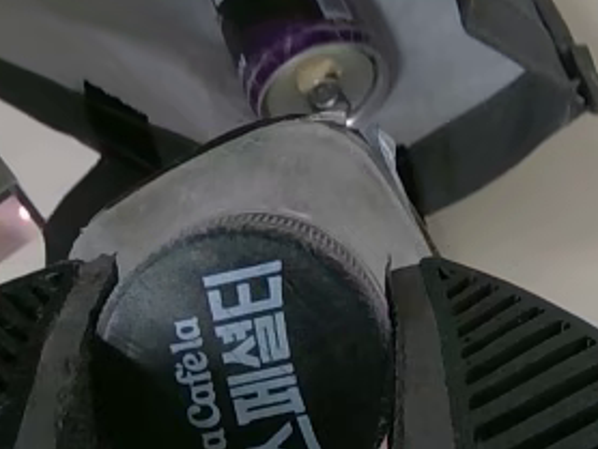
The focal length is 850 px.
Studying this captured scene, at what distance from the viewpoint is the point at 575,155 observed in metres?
0.390

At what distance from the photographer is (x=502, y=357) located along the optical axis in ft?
0.308

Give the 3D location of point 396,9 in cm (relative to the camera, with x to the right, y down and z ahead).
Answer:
(4.2, -9.2, 36.0)

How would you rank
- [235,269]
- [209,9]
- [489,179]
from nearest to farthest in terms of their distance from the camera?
[235,269] → [489,179] → [209,9]

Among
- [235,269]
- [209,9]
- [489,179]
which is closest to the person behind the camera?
[235,269]

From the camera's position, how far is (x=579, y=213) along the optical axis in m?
0.379

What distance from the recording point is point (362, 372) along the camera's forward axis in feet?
0.342

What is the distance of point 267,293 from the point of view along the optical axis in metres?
0.102

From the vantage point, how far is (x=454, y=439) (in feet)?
0.265

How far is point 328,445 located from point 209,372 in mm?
18

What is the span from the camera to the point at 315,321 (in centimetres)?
10.3

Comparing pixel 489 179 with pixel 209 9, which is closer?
pixel 489 179

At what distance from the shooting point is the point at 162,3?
371mm

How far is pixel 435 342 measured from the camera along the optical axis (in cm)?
9.6

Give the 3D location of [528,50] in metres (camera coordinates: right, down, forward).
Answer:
(0.073, -0.055, 0.268)

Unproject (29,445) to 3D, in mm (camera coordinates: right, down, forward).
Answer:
(-26, 21, 82)

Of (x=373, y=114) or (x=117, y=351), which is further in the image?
(x=373, y=114)

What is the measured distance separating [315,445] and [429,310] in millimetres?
23

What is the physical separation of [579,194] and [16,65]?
0.249 m

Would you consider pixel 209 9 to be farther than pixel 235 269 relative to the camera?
Yes

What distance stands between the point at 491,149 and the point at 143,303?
232 millimetres

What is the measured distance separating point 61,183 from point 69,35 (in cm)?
11.7

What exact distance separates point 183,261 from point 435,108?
0.247m
